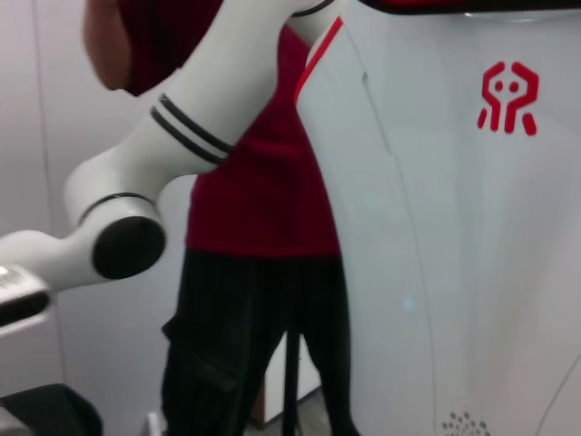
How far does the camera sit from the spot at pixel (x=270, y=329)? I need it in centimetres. 93.1 centimetres.
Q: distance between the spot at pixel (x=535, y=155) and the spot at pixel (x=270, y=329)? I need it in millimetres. 743 millimetres.
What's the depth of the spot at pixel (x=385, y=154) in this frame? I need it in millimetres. 311 millimetres.
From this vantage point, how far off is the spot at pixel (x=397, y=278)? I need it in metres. 0.321 metres.
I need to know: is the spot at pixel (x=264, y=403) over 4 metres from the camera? No.
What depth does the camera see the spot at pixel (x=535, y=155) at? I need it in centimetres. 23.0 centimetres.
